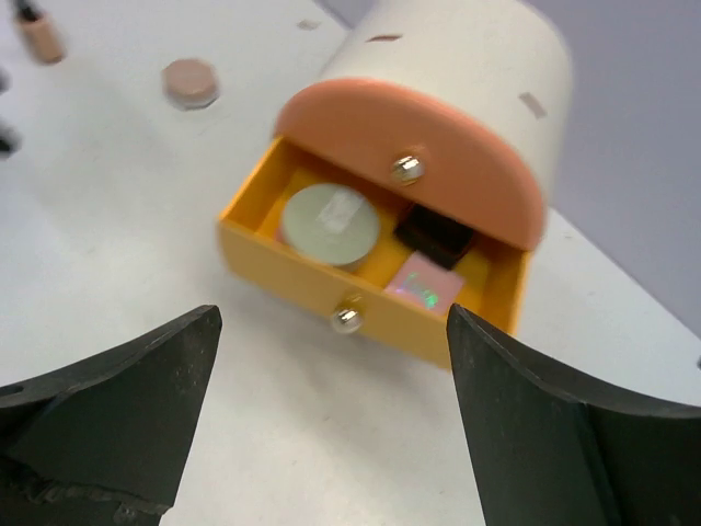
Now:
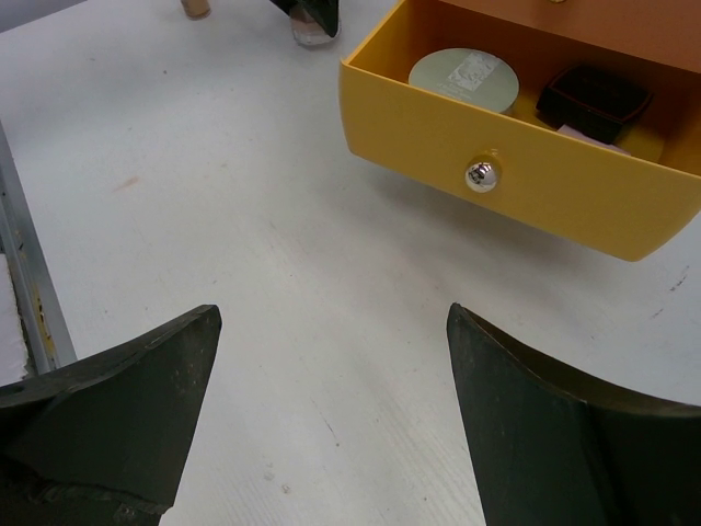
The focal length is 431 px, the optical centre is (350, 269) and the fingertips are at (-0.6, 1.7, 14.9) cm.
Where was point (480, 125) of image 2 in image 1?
[344, 286]
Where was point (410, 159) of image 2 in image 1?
[285, 292]
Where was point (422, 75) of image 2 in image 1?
[294, 215]
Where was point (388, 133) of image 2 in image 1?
[264, 274]
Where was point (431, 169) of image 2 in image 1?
[304, 301]
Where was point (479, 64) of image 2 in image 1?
[344, 202]
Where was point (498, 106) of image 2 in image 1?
[361, 251]
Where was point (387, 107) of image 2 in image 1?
[262, 260]
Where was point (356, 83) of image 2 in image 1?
[235, 241]
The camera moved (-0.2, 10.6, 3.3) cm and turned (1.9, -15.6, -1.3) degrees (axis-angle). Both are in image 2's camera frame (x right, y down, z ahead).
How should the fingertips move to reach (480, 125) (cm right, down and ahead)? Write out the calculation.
Same point in image 1: (344, 286)
Lens distortion: small
Corrected for the turn = (344, 286) rotated by (-1.9, 15.6, 1.3) degrees = (463, 302)
Disparity in y = 302 − 125 = 177 px
Pixels from centre = 302 − 269 = 33 px
Depth = (focal length × move down − pixels from centre × move ahead) / disparity = (431 × 10.6 − 33 × 3.3) / 177 = (4568.6 − 108.9) / 177 = 4459.7 / 177 = 25.2 cm
Right of the camera = (x − centre x) × depth / focal length = (480 − 350) × 25.2 / 431 = 7.6 cm
Down from the camera = (y − centre y) × depth / focal length = (125 − 269) × 25.2 / 431 = -8.4 cm
From the fingertips = (right, down, depth) − fingertips = (7.6, -8.4, 25.2) − (-0.6, 1.7, 14.9) = (8.2, -10.1, 10.3) cm
Between the fingers? no
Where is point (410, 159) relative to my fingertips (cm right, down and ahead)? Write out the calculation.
Same point in image 1: (285, 292)
Lens distortion: small
Corrected for the turn = (285, 292) rotated by (-1.9, 15.6, 1.3) degrees = (402, 306)
Disparity in y = 306 − 159 = 147 px
Pixels from centre = 306 − 269 = 37 px
Depth = (focal length × move down − pixels from centre × move ahead) / disparity = (431 × 10.6 − 37 × 3.3) / 147 = (4568.6 − 122.1) / 147 = 4446.5 / 147 = 30.2 cm
Right of the camera = (x − centre x) × depth / focal length = (410 − 350) × 30.2 / 431 = 4.2 cm
Down from the camera = (y − centre y) × depth / focal length = (159 − 269) × 30.2 / 431 = -7.7 cm
From the fingertips = (right, down, depth) − fingertips = (4.2, -7.7, 30.2) − (-0.6, 1.7, 14.9) = (4.8, -9.4, 15.3) cm
Between the fingers? no
